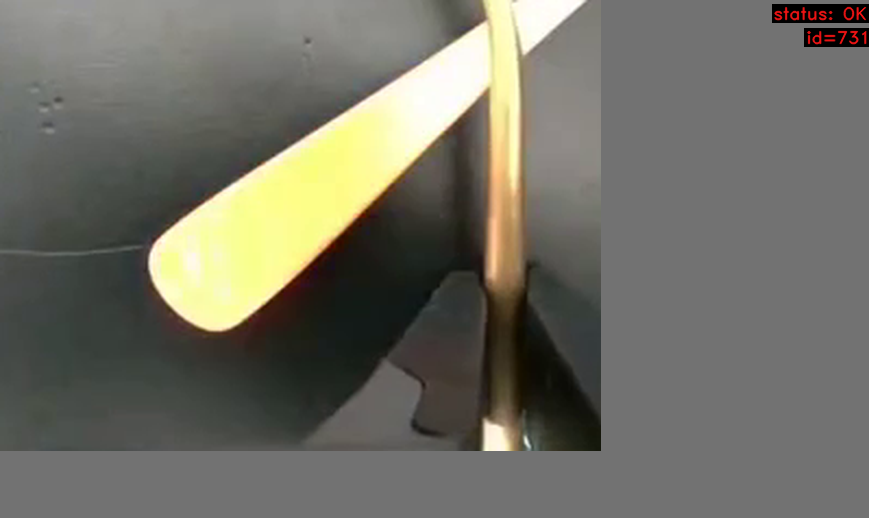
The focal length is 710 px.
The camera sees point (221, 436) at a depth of 11 cm.
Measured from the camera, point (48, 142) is 10 cm away.
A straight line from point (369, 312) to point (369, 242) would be 1 cm long.
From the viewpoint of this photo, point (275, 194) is 10 cm away.
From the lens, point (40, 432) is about 11 cm away.
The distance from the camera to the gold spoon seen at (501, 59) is 10 cm.
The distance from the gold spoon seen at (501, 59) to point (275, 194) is 4 cm.
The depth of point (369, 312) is 11 cm.
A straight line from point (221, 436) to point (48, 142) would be 5 cm long.
